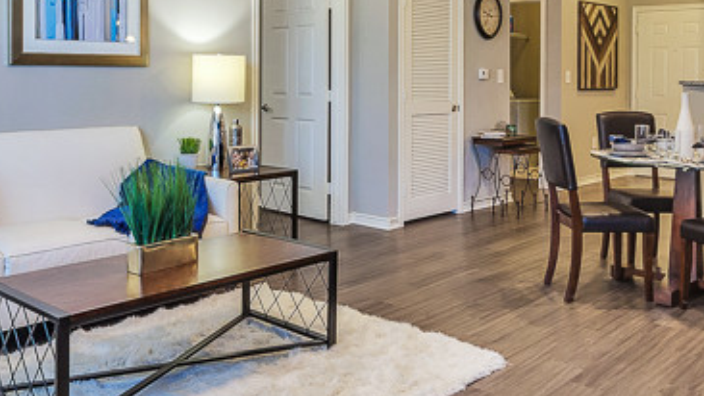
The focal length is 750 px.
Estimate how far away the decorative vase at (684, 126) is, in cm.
416.4
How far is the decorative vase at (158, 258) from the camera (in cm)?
280.0
